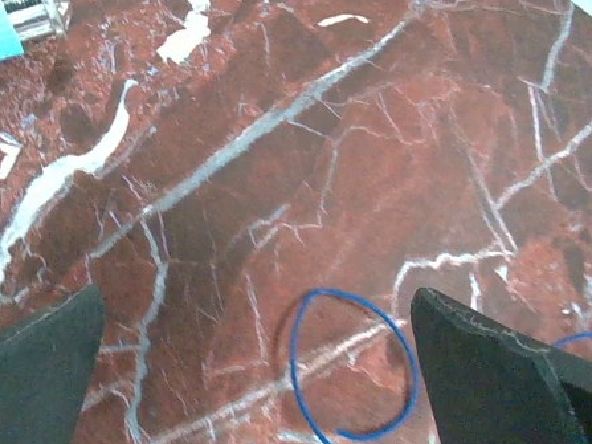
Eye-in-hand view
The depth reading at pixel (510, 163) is 28.7cm.
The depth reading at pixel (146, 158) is 20.3cm.
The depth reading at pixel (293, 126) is 23.7cm.
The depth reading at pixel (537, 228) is 27.9cm.
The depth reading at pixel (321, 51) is 25.8cm.
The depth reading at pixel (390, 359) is 21.9cm.
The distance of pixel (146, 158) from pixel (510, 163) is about 19.4cm.
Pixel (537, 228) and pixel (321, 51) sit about 14.5cm from each other.
